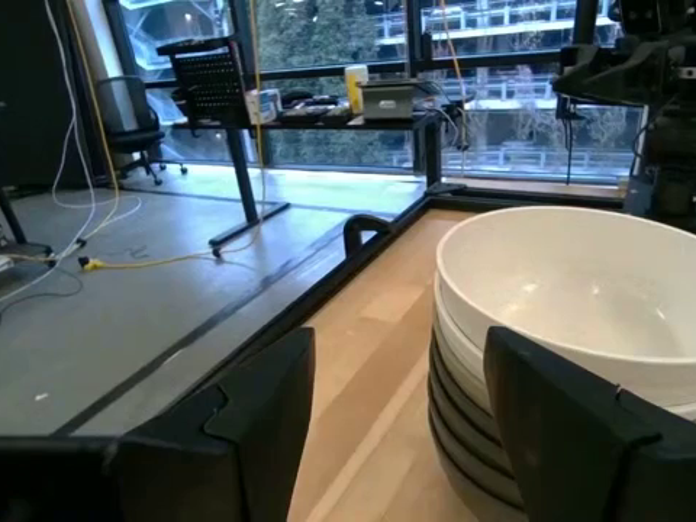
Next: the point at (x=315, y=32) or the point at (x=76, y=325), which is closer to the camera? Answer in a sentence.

The closer one is the point at (x=76, y=325).

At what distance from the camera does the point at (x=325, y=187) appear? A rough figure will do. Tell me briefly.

3.8 m from the camera.

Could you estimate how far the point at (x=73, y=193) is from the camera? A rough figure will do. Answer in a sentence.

It's 4.4 m away.

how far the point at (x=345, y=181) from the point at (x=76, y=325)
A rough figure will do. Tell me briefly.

About 2.3 m, straight-line.

